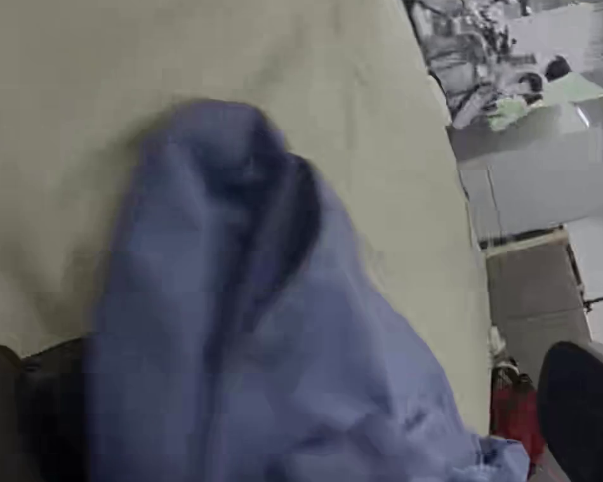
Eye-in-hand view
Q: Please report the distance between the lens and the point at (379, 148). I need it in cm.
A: 32.9 cm.
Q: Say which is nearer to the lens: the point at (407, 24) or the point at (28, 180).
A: The point at (28, 180).
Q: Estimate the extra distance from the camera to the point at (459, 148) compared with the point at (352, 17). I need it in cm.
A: 302.0 cm.
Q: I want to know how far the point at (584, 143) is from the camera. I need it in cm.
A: 254.2 cm.
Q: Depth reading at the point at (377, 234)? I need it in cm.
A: 27.9 cm.
